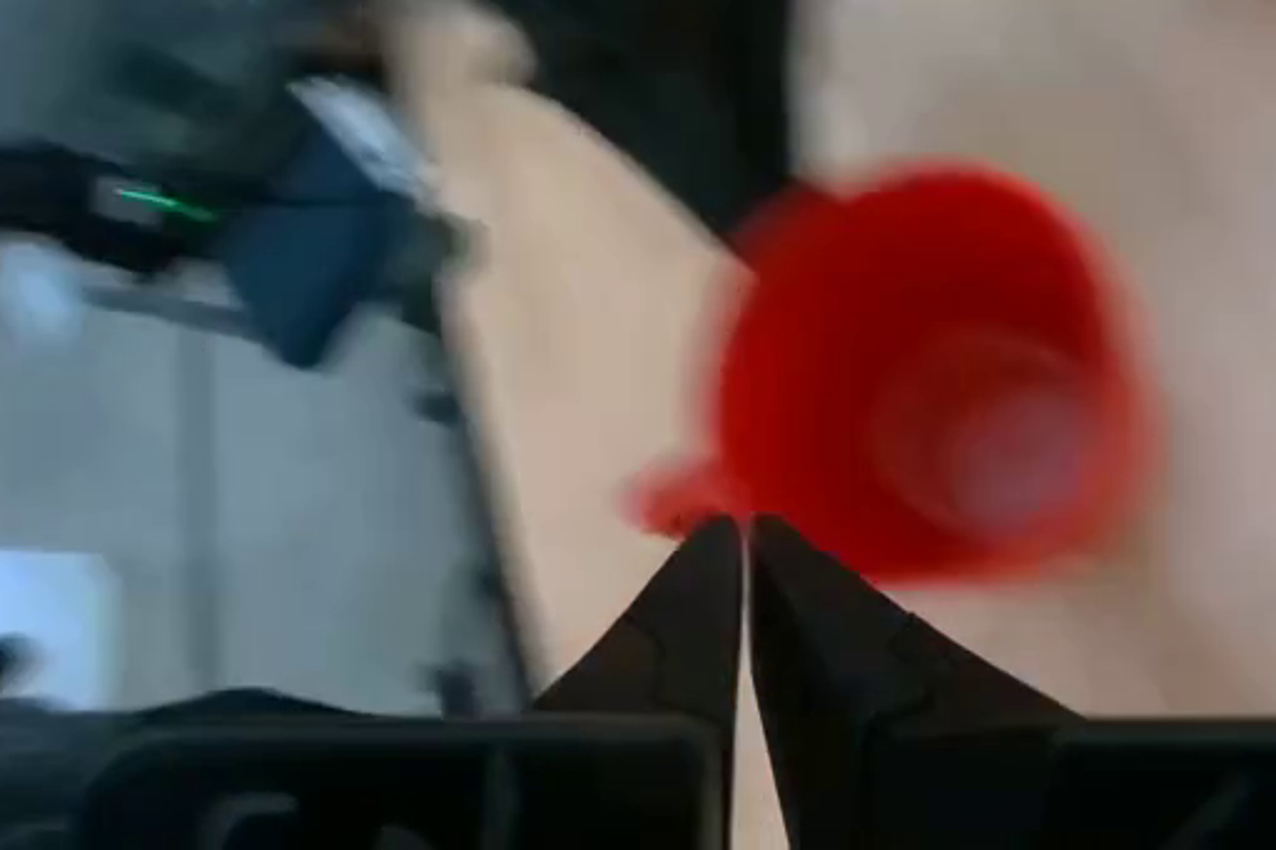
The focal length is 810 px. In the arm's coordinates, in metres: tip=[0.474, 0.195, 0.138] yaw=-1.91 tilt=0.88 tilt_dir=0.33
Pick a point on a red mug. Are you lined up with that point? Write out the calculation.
Red mug: at (930, 380)
Where the gripper would land if lowered straight down: (1034, 596)
Error right in the image ≈ -0.017 m
Error up in the image ≈ 0.059 m
Image right, in the arm's axes = (cos(yaw), sin(yaw)) = (cos(-1.91), sin(-1.91)) = (-0.333, -0.943)
Image up, in the arm's axes = (-sin(yaw), cos(yaw)) = (0.943, -0.333)
Move = error right · image right + error up · image up = -0.017 · (-0.333, -0.943) + 0.059 · (0.943, -0.333) = (0.061, -0.004) m
Goal = tip + move = (0.474, 0.195) + (0.061, -0.004) = (0.535, 0.191) m
Distance to move = √(0.061² + (-0.004)²) = 0.061 m
Lined up (within 0.02 m)? 0.061 ≥ 0.02, so no
